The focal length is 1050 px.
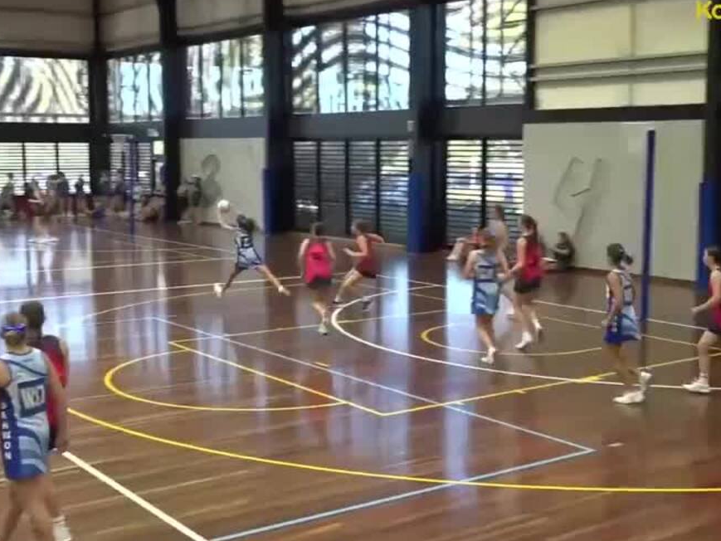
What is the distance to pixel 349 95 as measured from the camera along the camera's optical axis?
28.9 metres

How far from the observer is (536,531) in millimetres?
7079

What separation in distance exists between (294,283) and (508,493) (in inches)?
483

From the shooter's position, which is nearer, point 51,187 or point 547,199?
point 547,199

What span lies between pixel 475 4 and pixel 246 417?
17010mm

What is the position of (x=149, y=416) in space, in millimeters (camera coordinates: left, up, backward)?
(2049, -1416, -10127)

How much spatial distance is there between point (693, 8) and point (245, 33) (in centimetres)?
1619

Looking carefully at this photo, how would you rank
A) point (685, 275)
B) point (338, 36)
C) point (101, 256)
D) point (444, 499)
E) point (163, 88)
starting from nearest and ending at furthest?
point (444, 499), point (685, 275), point (101, 256), point (338, 36), point (163, 88)

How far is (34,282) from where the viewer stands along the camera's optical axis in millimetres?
19626

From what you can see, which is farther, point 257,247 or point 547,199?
point 257,247

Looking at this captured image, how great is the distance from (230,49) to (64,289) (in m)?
16.4

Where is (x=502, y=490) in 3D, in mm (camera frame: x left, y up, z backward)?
(-1072, -1665, -7932)

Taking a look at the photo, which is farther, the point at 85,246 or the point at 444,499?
the point at 85,246

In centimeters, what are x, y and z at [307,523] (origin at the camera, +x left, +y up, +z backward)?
(37, -174, -719)

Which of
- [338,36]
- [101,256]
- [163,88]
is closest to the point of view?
[101,256]

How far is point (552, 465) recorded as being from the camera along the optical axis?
337 inches

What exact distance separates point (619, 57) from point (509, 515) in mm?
15502

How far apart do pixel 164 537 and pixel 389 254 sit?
18.8 m

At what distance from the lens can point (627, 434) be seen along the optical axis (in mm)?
9481

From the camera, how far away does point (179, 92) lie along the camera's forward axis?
35.9 m

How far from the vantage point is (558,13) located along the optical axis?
73.2 ft

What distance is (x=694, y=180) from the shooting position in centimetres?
1985

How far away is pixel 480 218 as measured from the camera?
25.2 meters
